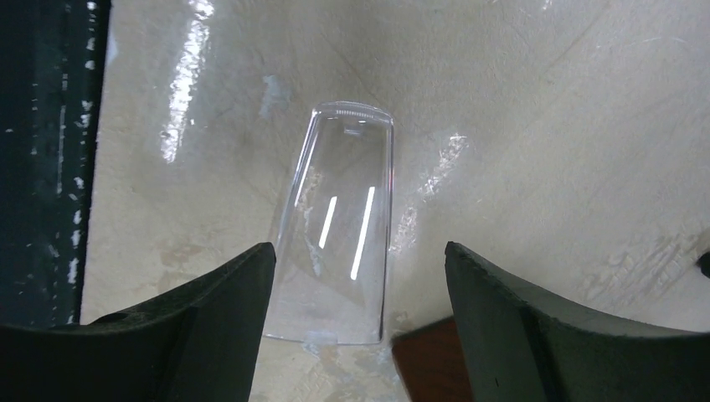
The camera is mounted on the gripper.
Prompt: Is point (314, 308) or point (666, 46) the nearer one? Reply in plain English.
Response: Of point (666, 46) and point (314, 308), the one nearer the lens is point (666, 46).

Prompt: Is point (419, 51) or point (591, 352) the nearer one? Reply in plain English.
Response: Of point (591, 352) and point (419, 51), the one nearer the lens is point (591, 352).

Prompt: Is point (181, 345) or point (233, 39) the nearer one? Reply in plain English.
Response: Of point (233, 39) and point (181, 345), the one nearer the lens is point (181, 345).

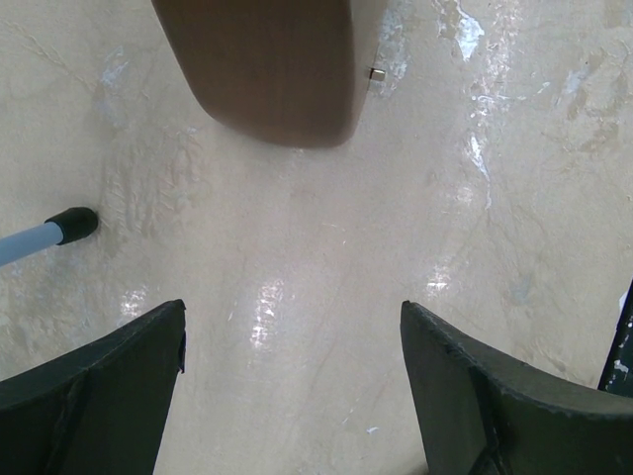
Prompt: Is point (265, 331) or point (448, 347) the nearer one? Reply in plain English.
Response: Of point (448, 347) and point (265, 331), the one nearer the lens is point (448, 347).

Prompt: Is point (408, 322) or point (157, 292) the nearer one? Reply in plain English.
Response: Of point (157, 292) and point (408, 322), the one nearer the lens is point (408, 322).

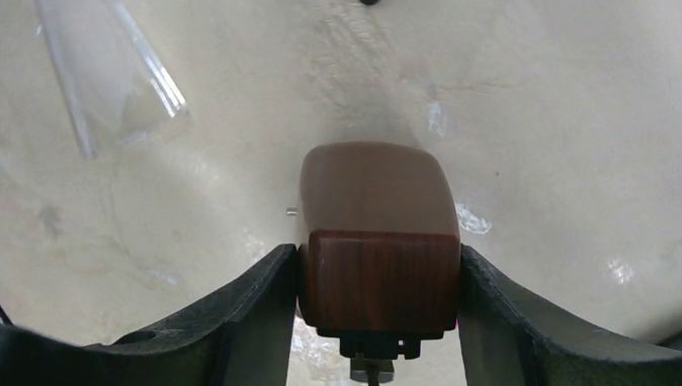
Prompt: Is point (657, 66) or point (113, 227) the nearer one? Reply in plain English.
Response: Of point (113, 227) and point (657, 66), the one nearer the lens is point (657, 66).

